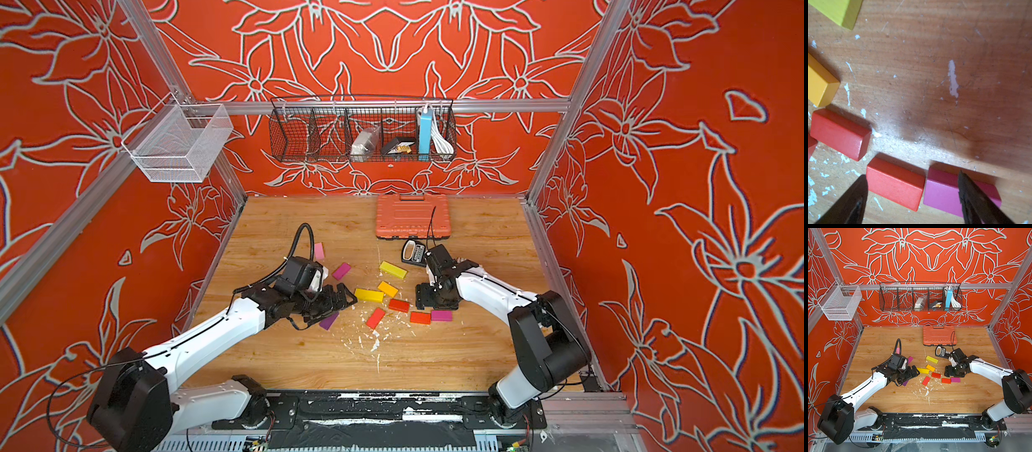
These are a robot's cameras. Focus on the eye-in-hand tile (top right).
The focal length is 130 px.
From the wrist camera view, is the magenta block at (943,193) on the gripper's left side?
no
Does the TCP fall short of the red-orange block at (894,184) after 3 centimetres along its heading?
no
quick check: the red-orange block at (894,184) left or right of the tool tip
left
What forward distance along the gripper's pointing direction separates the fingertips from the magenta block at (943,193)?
5 millimetres
